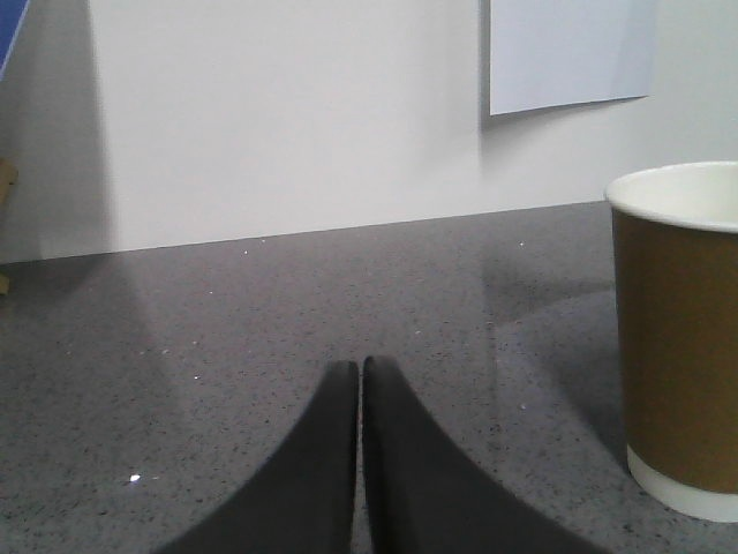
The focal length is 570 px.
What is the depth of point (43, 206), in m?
0.629
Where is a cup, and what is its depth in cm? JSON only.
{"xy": [662, 219], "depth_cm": 19.8}
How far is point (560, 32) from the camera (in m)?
0.562
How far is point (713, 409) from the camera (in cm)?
21.1
